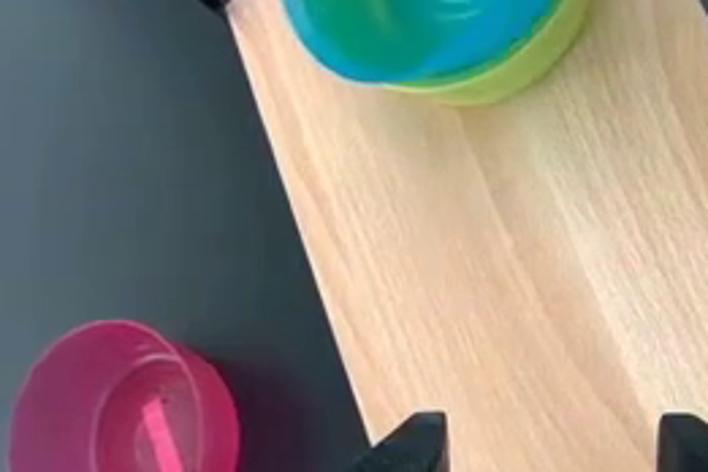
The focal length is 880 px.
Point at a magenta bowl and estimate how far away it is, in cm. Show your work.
Location: (128, 443)
Edge pixels: (9, 444), (240, 444)
Apparent size = 240 - 9 = 231 px
Actual size: about 12.0 cm
Distance = focal length * actual size / apparent size = 880 * 12.0 / 231 = 45.7 cm
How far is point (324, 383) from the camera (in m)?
0.432
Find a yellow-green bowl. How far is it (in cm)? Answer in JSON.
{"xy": [508, 61], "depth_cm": 33.6}
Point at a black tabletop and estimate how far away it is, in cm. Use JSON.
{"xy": [63, 207], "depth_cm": 51.0}
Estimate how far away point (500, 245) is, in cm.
36.6
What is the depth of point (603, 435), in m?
0.343
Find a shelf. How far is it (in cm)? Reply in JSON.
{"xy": [603, 316], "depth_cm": 34.9}
